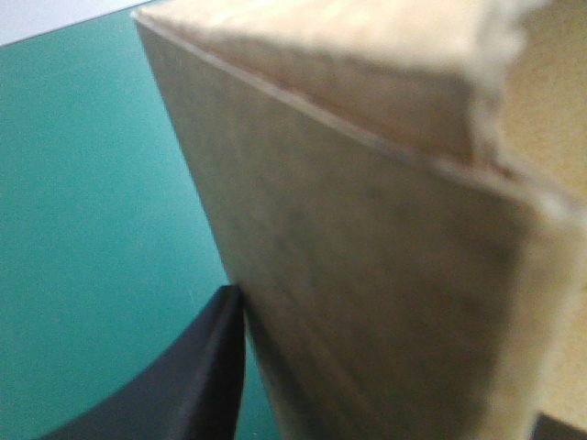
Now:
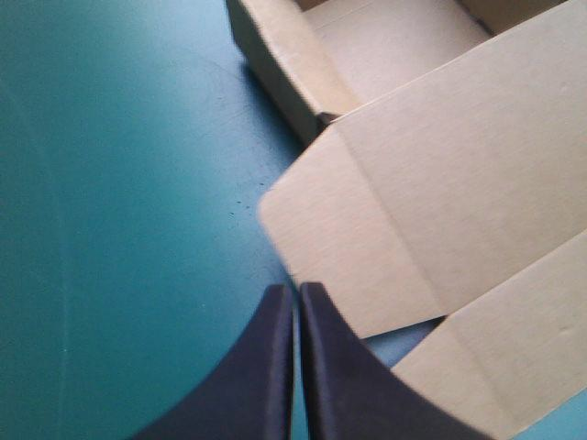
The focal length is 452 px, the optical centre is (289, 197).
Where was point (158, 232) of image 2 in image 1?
out of view
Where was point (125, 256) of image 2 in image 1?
out of view
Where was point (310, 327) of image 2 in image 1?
on the gripper
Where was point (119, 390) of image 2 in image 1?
out of view
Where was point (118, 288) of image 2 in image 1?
out of view
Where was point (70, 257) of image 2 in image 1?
out of view
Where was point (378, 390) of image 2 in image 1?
on the gripper
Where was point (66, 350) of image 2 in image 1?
out of view
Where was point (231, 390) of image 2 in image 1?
on the gripper
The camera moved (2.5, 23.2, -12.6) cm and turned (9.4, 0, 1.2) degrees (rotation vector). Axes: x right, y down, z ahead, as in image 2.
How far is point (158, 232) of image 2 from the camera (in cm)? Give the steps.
Same point in image 1: out of view, so can't triangulate
Depth ≈ 43.8 cm
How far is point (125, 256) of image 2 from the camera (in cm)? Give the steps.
Same point in image 1: out of view, so can't triangulate
Depth ≈ 42.9 cm
